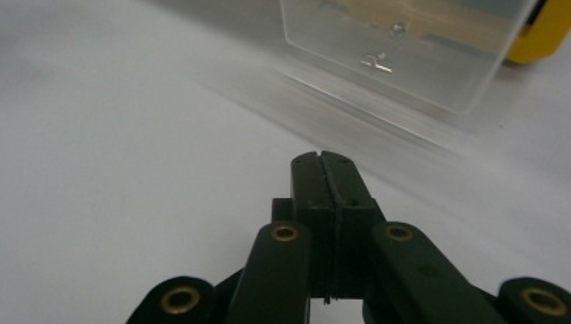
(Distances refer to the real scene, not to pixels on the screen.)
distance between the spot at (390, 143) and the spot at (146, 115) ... 15 centimeters.
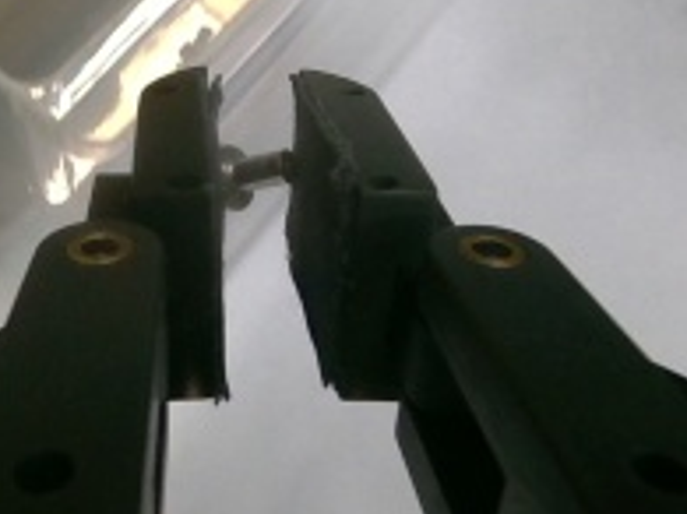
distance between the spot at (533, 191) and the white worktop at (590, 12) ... 7 centimeters.
